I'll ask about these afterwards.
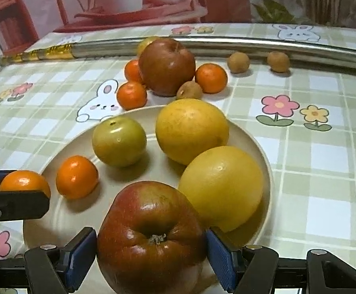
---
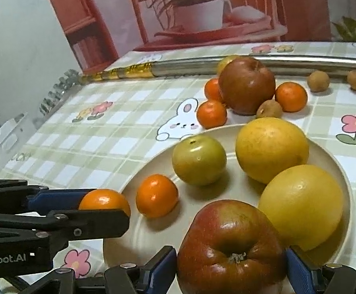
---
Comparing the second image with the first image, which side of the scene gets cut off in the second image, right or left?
Right
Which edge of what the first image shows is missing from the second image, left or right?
Right
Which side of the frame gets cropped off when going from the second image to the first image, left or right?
Left
